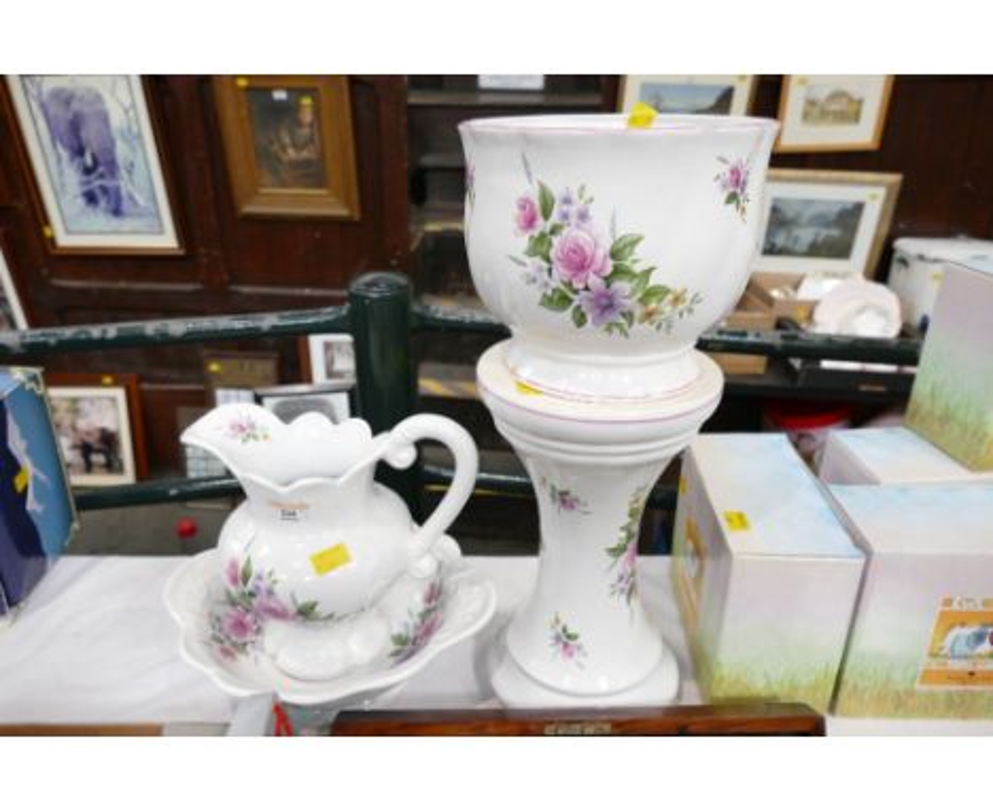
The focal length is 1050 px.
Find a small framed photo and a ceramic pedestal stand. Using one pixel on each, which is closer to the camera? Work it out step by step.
Small framed photo: at (826, 221), depth ≈ 242.7 cm
Ceramic pedestal stand: at (588, 538), depth ≈ 100.3 cm
Depths: 100.3 < 242.7
Closer to the camera: ceramic pedestal stand
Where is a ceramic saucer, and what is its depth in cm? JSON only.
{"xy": [353, 686], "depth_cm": 97.4}
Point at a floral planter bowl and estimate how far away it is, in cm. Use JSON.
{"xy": [612, 243], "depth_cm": 82.3}
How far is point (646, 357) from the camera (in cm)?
88.8
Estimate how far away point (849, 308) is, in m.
2.25
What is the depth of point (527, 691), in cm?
105.0
